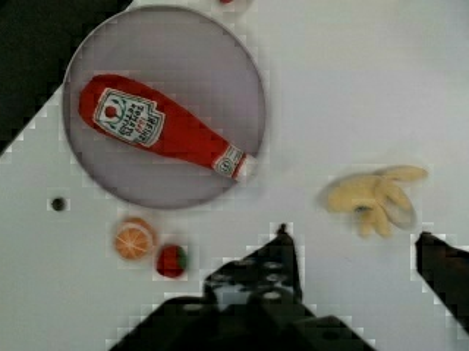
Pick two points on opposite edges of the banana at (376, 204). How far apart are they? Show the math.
True span ≈ 8.5 cm
Edge pixels: (370, 171), (383, 236)
Span in pixels = √((383 − 370)² + (236 − 171)²) = 66 px
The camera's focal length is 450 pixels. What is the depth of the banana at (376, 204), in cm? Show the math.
Depth = focal length × true span / span in pixels = 450 × 8.5 / 66 = 58.0 cm
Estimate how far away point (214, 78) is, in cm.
58.4
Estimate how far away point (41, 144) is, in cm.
58.2
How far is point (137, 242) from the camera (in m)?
0.570
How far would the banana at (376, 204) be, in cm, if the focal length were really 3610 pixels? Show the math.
Depth = focal length × true span / span in pixels = 3610 × 8.5 / 66 = 464.9 cm
